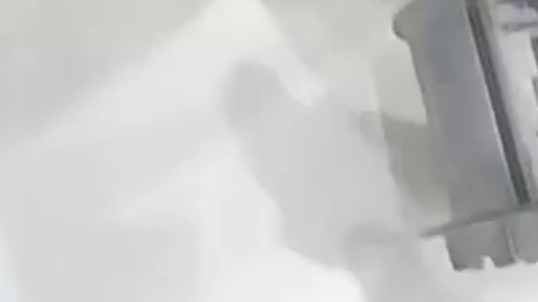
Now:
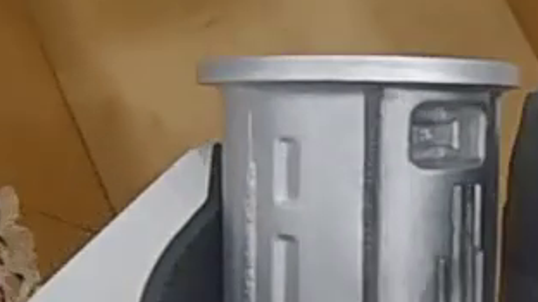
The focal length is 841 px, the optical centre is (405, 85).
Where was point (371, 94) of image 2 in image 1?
moved
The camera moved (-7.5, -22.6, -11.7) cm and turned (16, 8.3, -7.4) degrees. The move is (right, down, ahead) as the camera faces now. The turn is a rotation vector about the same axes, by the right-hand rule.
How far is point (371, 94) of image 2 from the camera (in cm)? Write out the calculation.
Same point in image 1: it moved, so can't triangulate
Estimated depth: about 9.8 cm
